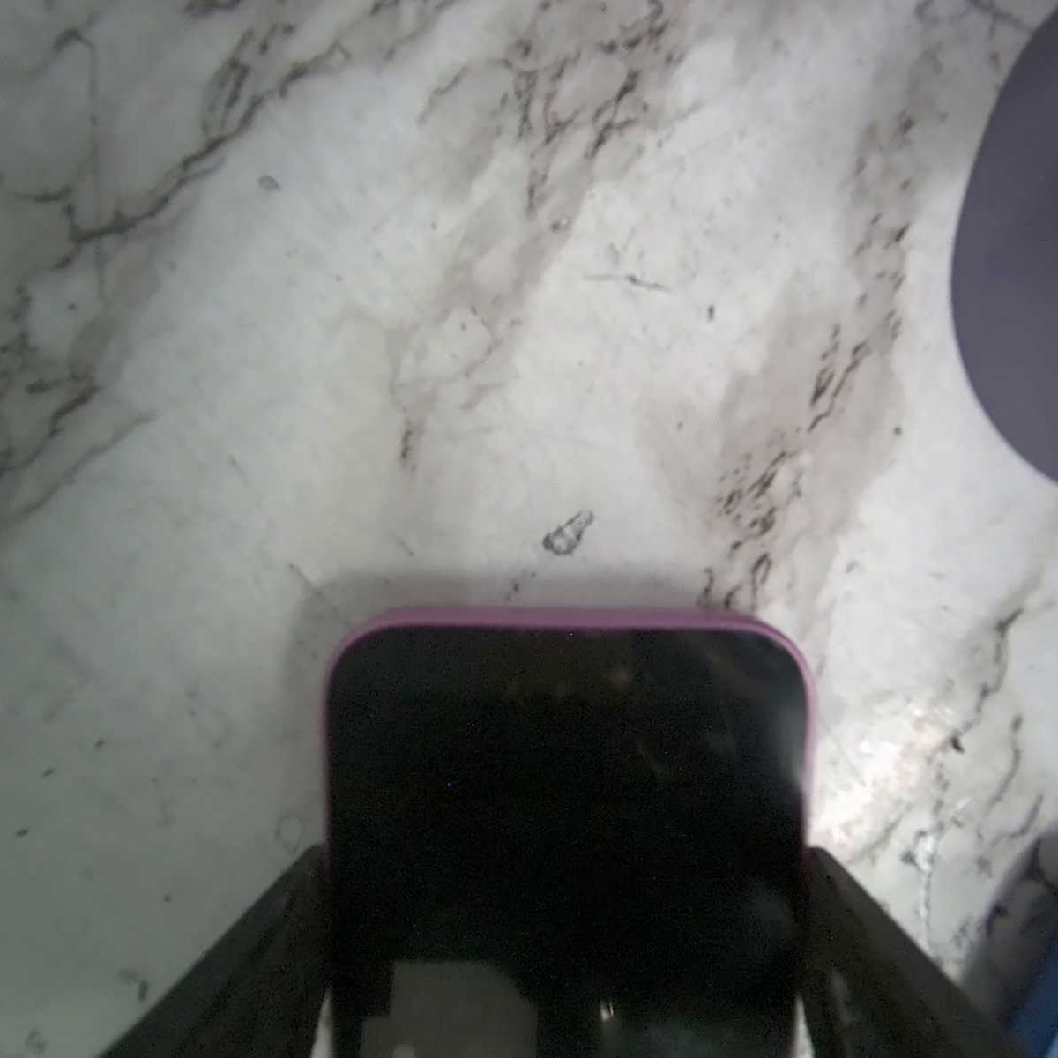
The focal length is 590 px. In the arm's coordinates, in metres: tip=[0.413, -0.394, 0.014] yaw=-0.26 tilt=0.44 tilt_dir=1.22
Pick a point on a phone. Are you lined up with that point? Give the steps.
Phone: at (569, 758)
Spot straight below the gripper: (556, 872)
Gap right in the picture ≈ 0.002 m
Gap up in the picture ≈ 0.021 m
Picture right, in the arm's axes = (cos(yaw), sin(yaw)) = (cos(-0.26), sin(-0.26)) = (0.966, -0.257)
Picture up, in the arm's axes = (-sin(yaw), cos(yaw)) = (0.257, 0.966)
Move = gap right × picture right + gap up × picture up = 0.002 × (0.966, -0.257) + 0.021 × (0.257, 0.966) = (0.007, 0.020) m
New position = tip + move = (0.413, -0.394) + (0.007, 0.020) = (0.420, -0.374) m
Distance to move = √(0.007² + 0.020²) = 0.021 m
Lined up (within 0.02 m)? 0.021 ≥ 0.02, so no
